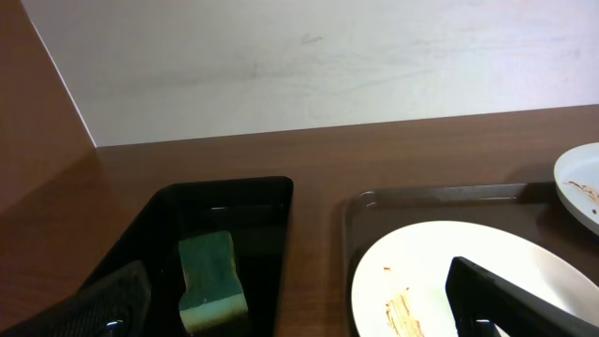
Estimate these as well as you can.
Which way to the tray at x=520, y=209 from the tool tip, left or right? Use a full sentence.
Horizontally, the tray at x=520, y=209 is offset from the gripper to the right.
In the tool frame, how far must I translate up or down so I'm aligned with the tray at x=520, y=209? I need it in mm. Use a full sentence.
In gripper coordinates, the vertical correction needed to align with the tray at x=520, y=209 is 118 millimetres down.
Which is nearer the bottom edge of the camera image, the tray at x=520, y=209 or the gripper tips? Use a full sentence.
The gripper tips are nearer the bottom of the camera image than the tray at x=520, y=209.
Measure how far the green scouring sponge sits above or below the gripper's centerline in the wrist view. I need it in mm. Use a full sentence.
In the eye-in-hand camera, the up/down gap between the gripper's aim and the green scouring sponge is 140 millimetres down.
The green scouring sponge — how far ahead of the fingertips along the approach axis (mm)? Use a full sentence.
The approach depth from the fingertips to the green scouring sponge is about 105 millimetres.
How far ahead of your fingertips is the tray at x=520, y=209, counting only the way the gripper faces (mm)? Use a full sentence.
The approach-axis offset between the TCP and the tray at x=520, y=209 is 215 millimetres.
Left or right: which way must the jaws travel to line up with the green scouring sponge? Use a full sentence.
To reach the green scouring sponge, the hand has to go left.
